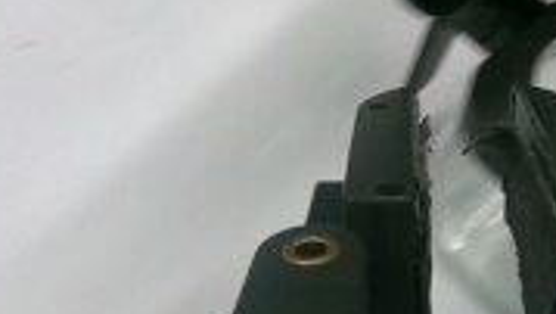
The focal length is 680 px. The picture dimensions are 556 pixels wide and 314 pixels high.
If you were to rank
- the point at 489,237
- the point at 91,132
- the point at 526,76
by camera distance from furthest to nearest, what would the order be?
the point at 91,132, the point at 489,237, the point at 526,76

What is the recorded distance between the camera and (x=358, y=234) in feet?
0.264

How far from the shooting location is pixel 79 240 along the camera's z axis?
0.232 m

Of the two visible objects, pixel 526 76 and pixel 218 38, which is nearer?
pixel 526 76

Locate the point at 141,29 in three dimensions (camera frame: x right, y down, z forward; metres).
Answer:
(-0.051, -0.050, 0.278)

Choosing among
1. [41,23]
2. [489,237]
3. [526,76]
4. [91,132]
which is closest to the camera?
[526,76]

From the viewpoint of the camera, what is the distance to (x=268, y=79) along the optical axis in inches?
10.40

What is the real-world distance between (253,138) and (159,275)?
0.058 m

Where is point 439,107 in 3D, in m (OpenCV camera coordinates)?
(0.063, -0.019, 0.255)

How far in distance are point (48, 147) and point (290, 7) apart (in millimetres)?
106

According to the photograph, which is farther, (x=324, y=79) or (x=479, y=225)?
(x=324, y=79)

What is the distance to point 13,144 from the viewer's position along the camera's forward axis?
0.252 metres

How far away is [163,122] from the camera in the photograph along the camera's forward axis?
0.255m

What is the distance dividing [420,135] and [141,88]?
179 millimetres

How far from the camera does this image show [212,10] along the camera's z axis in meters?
0.283

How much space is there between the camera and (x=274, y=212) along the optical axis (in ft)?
0.771

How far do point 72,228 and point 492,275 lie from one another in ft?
0.453

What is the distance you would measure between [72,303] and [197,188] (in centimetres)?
5.2

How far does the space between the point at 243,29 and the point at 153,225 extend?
0.292 feet

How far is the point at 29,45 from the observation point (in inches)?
10.84

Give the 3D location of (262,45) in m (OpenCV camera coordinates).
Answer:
(-0.005, -0.044, 0.273)

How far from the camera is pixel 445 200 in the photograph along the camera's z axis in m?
0.235

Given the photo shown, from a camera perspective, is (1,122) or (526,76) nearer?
(526,76)
